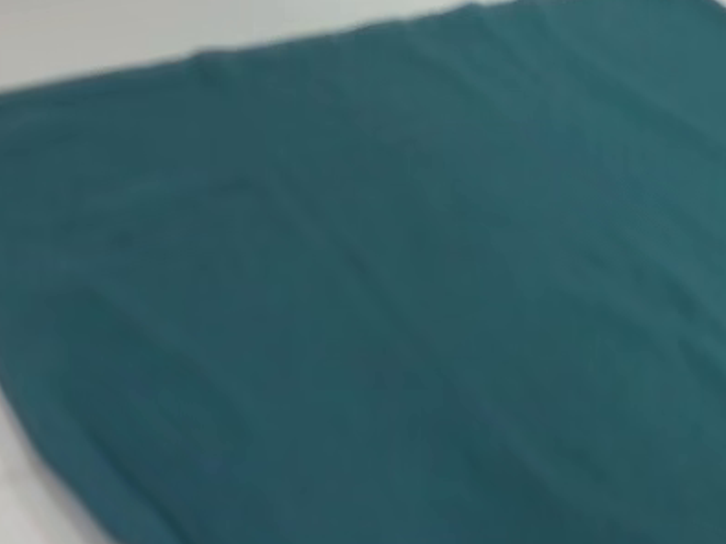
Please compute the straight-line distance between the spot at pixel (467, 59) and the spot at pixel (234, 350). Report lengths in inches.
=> about 11.7 in
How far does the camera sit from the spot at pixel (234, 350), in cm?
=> about 46.4 cm
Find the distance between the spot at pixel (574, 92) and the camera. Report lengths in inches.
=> about 26.0 in
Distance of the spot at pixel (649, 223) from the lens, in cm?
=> about 55.5 cm
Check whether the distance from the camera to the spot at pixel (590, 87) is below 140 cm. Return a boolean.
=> true
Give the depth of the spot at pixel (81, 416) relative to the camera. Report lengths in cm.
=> about 42.9 cm
